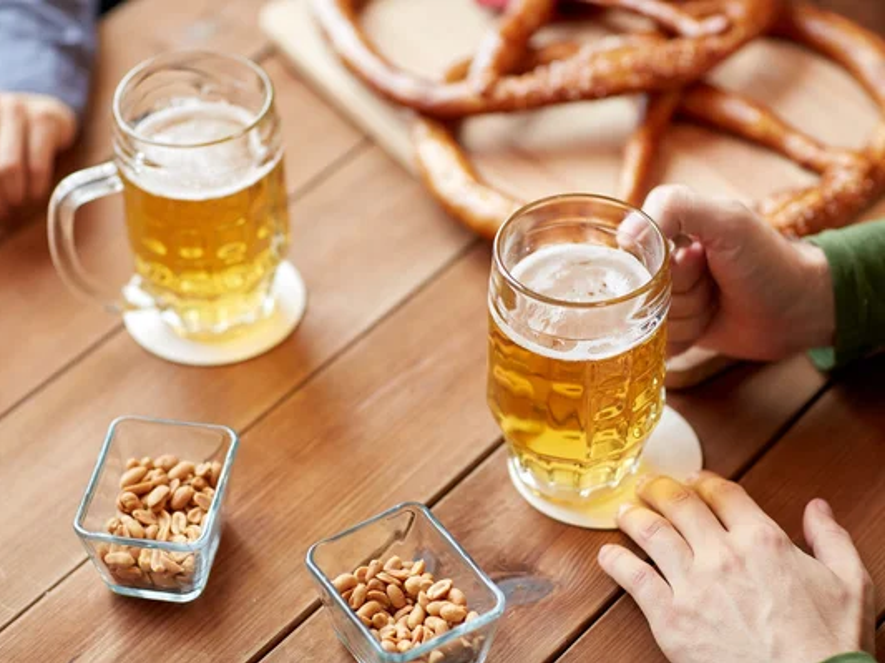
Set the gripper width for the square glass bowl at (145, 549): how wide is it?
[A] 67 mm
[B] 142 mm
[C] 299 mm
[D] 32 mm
[A] 67 mm
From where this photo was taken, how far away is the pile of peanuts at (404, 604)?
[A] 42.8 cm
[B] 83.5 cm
[B] 83.5 cm
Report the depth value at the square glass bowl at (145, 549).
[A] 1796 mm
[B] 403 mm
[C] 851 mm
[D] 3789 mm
[C] 851 mm
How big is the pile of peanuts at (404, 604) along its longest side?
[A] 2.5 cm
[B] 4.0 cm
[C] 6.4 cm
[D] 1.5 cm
[C] 6.4 cm
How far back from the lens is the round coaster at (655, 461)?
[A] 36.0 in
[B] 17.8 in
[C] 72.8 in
[A] 36.0 in
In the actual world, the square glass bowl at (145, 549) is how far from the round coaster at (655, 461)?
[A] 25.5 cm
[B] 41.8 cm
[A] 25.5 cm
